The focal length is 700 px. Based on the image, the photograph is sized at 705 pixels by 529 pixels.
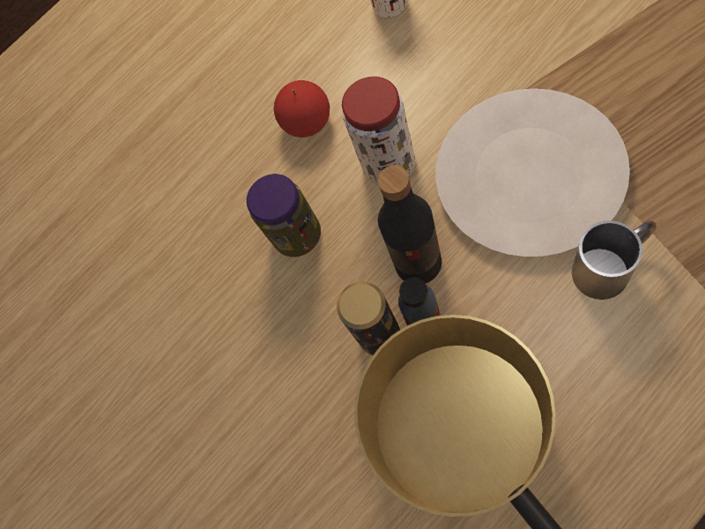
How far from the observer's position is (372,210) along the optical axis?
36.23 inches

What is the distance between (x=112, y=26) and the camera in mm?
1124

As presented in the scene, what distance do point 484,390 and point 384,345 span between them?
0.500ft

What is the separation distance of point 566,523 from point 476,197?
39.8 centimetres

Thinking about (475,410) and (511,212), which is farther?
(511,212)

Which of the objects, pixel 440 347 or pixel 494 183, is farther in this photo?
pixel 494 183

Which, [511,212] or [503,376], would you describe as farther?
[511,212]

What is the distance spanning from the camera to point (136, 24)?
3.659ft

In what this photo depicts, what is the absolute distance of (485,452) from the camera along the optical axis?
784 millimetres

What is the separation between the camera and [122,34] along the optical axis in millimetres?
1113

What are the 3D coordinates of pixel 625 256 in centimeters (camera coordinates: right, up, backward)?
(31.9, 1.0, -81.4)

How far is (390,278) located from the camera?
88.2 cm

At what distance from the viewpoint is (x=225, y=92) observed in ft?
3.393

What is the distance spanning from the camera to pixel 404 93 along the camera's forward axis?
973 millimetres

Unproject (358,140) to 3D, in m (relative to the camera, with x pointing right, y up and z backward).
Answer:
(0.007, 0.147, -0.824)

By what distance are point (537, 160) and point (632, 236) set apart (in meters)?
0.180

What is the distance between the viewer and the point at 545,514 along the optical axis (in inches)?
25.44

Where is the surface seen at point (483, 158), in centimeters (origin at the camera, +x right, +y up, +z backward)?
(17.1, 13.9, -91.0)

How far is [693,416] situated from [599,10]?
0.555 m

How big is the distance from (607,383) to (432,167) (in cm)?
34.9

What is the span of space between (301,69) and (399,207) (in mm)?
418
